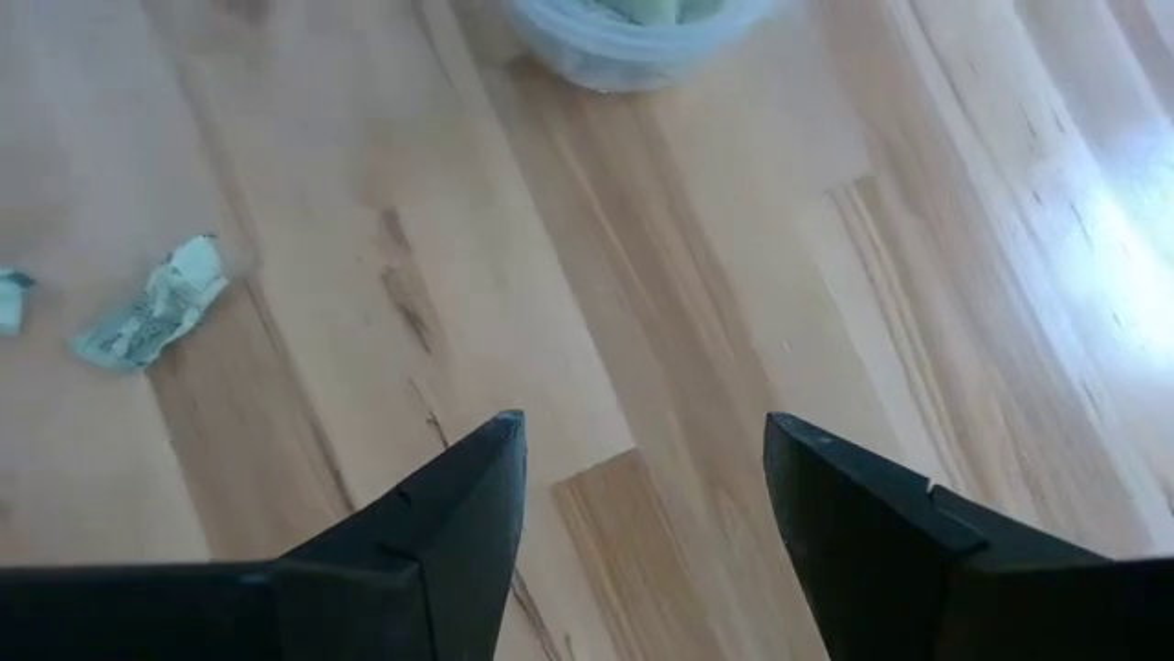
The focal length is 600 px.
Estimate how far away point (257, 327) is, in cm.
18.7
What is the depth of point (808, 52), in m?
0.23
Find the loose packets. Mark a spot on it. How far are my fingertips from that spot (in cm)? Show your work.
Where the fingertips would meet: pixel (649, 434), depth ≈ 10.9 cm
Loose packets: pixel (151, 302), depth ≈ 17.2 cm
Forward = object depth - fingertip depth = 17.2 - 10.9 = 6.3 cm
Right of the fingertips ≈ -13.9 cm
Down from the fingertips ≈ -2.8 cm
Distance = √(forward² + right² + down²) = √(6.3² + (-13.9)² + (-2.8)²) = 15.5 cm
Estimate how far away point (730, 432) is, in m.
0.20
